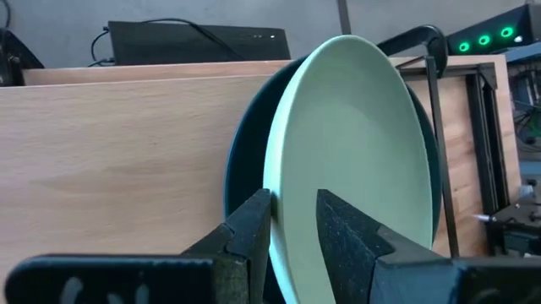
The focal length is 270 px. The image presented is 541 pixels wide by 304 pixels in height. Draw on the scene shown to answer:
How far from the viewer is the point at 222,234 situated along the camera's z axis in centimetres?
6.8

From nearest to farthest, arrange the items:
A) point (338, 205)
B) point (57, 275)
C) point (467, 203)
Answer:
1. point (57, 275)
2. point (338, 205)
3. point (467, 203)

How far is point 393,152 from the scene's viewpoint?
9.54 inches

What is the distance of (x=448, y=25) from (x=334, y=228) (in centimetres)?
252.0

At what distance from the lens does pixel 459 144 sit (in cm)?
57.2

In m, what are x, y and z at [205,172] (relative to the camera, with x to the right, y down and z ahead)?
(-0.044, 0.012, 0.179)

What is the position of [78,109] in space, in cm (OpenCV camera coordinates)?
(-10.7, -2.5, 14.9)

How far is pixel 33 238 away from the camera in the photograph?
14.0 cm

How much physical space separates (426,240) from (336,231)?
0.632 feet

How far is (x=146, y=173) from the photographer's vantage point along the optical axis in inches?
6.43

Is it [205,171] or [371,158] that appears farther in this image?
[371,158]

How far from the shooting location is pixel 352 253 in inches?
2.81

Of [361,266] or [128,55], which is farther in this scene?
[128,55]

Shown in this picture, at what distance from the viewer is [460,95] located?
57.7 cm

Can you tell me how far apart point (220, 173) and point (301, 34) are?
1394mm

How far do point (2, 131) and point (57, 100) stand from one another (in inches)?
1.09

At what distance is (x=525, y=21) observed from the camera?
1578 millimetres
